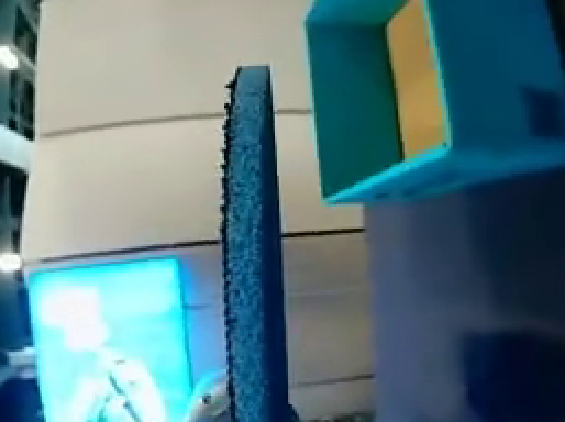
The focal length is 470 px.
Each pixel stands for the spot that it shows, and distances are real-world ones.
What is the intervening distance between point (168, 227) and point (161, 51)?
92.2 cm

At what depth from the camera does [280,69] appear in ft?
7.469

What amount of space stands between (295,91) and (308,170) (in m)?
0.447

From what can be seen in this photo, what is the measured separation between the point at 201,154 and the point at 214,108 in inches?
10.45

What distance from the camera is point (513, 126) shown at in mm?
327

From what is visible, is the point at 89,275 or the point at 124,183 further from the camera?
the point at 124,183

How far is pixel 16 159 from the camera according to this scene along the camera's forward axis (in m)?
5.112

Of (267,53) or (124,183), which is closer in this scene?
(124,183)

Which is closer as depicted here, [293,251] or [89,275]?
[89,275]

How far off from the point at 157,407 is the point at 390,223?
4.457 ft

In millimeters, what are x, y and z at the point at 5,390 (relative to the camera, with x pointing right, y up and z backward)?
(-3411, -2046, -4609)

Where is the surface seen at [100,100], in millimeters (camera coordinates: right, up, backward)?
(-878, 570, -2108)

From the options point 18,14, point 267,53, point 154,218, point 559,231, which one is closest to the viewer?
point 559,231

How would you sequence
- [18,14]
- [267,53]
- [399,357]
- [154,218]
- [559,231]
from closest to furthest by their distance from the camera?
[559,231]
[399,357]
[154,218]
[267,53]
[18,14]

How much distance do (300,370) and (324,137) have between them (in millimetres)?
1720

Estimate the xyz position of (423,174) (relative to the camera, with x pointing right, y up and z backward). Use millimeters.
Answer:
(129, 36, -414)

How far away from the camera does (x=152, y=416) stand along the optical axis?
1.667m

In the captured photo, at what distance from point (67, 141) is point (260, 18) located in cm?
114.4

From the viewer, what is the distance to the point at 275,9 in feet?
7.537

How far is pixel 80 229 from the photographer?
6.092 ft

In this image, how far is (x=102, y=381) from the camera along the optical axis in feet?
5.429

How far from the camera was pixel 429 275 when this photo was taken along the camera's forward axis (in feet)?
2.111

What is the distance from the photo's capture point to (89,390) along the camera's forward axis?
5.377ft
